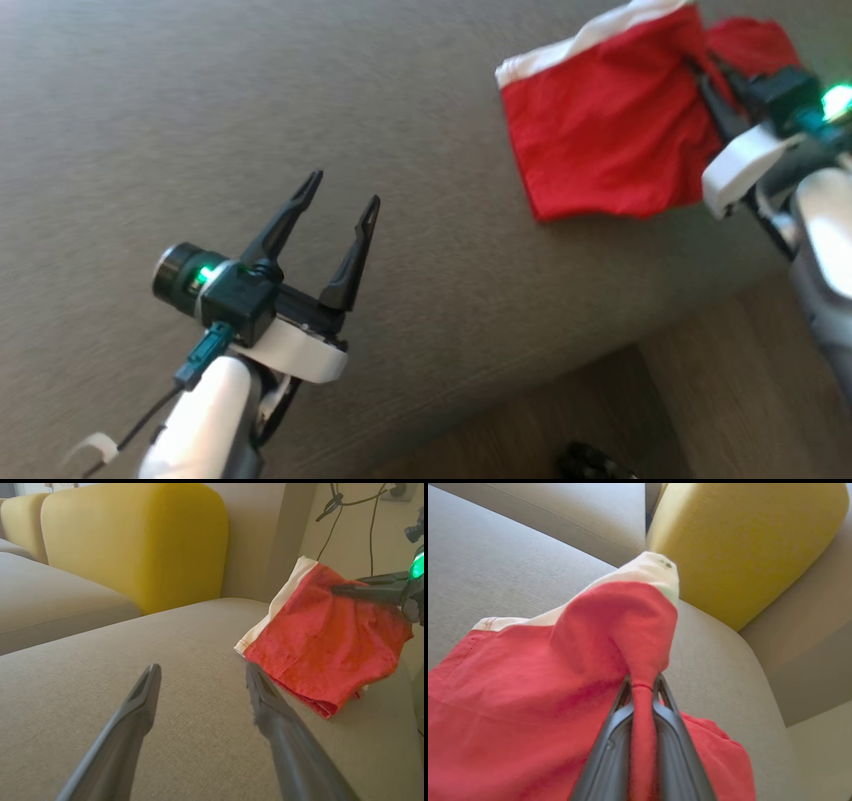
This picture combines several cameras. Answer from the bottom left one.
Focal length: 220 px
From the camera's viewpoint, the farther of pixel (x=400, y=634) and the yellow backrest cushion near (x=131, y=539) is the yellow backrest cushion near (x=131, y=539).
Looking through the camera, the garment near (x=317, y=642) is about 270 millimeters away.
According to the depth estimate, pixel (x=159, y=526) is 576 millimeters from the camera.
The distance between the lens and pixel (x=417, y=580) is 235 millimeters.
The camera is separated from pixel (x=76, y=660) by 265 millimeters.
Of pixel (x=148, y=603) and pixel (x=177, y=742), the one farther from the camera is pixel (x=148, y=603).
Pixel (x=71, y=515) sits 822 millimeters from the camera.
